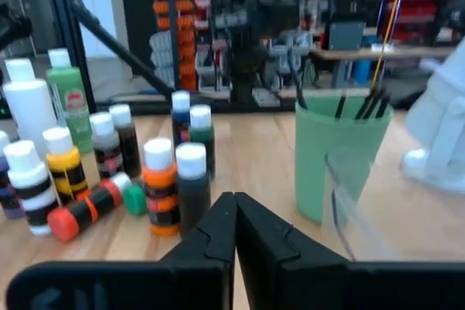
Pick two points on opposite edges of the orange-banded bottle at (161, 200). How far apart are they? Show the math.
Physical span: about 10.1 cm
Edges: (156, 138), (164, 235)
Span in the image = sqrt((164 - 156)^2 + (235 - 138)^2) = 97 px
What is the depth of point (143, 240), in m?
0.289
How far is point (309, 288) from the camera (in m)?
0.045
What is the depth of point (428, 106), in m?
0.344
